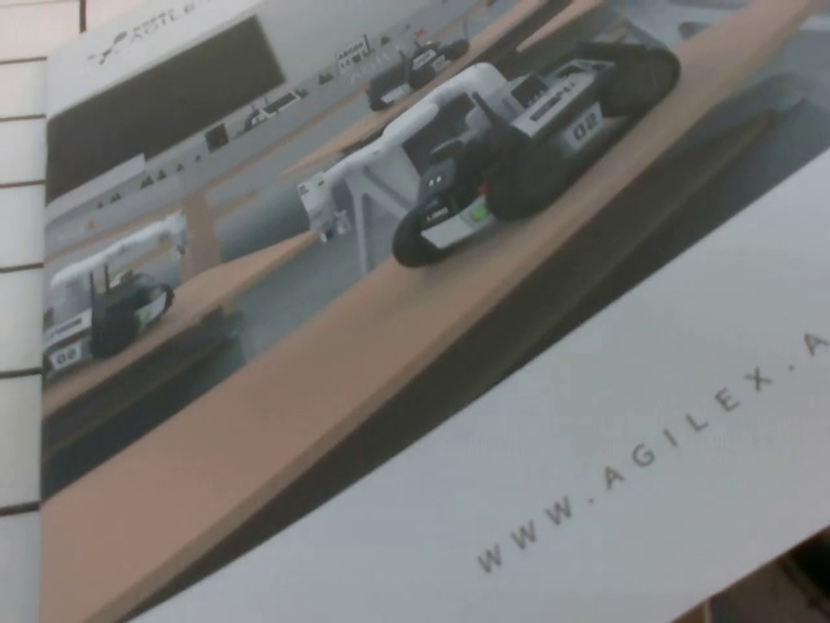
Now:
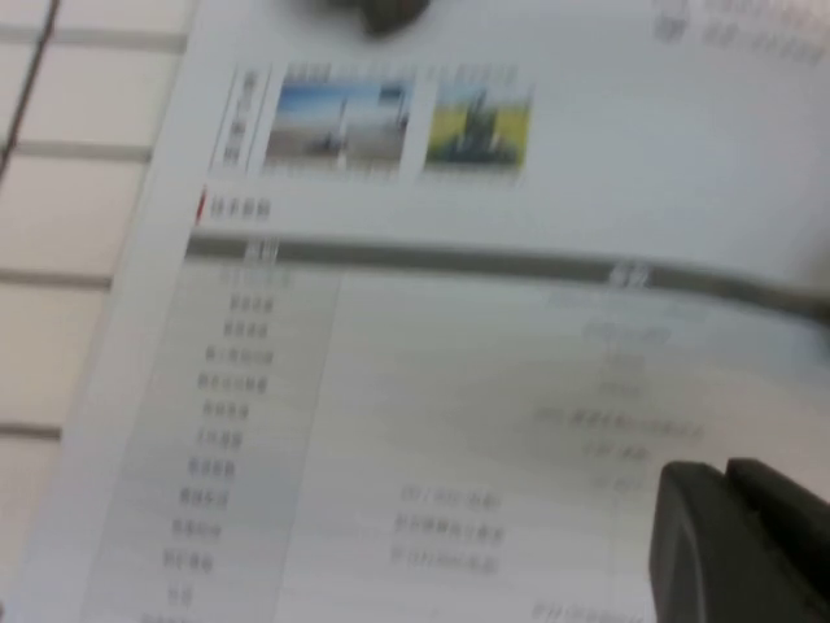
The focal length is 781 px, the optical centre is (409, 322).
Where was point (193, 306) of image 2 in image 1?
out of view
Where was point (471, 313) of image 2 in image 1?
out of view
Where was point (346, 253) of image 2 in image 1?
out of view
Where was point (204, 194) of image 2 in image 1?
out of view
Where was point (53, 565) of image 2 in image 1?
out of view
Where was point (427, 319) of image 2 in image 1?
out of view
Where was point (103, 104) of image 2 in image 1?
out of view
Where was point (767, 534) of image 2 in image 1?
on the gripper
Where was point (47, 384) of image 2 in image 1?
out of view
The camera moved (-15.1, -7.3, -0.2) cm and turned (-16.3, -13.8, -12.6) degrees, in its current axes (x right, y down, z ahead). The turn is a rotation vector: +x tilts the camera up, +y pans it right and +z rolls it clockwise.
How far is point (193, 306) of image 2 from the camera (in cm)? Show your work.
In image 1: out of view, so can't triangulate
Depth by eye ≈ 21.3 cm
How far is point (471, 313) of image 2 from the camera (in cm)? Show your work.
In image 1: out of view, so can't triangulate
Depth by eye ≈ 20.5 cm
